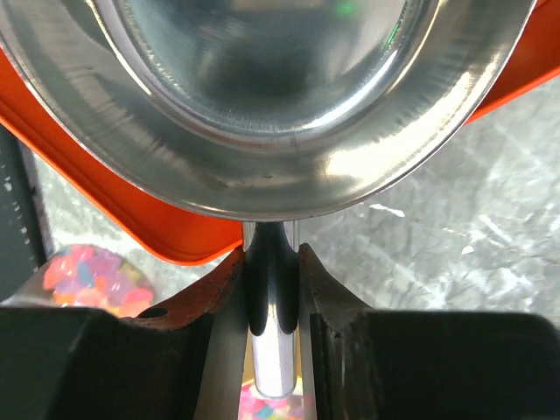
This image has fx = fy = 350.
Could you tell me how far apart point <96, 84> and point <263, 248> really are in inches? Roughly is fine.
3
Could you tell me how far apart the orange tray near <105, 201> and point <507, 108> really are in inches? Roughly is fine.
6
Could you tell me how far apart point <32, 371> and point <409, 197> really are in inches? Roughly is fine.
7
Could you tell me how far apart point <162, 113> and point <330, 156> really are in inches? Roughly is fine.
2
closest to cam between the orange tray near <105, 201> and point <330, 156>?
point <330, 156>
